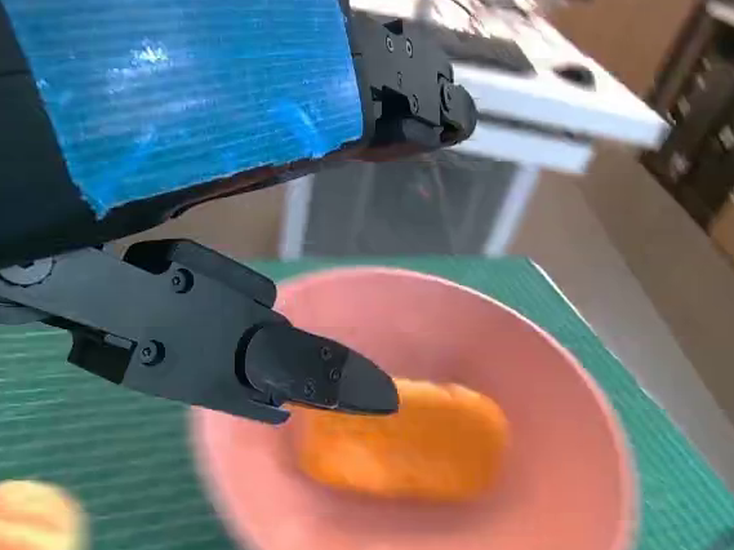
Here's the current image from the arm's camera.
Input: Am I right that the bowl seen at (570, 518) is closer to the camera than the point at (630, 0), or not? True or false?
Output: true
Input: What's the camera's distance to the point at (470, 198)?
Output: 141.5 centimeters
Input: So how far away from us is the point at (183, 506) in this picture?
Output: 26.6 centimeters
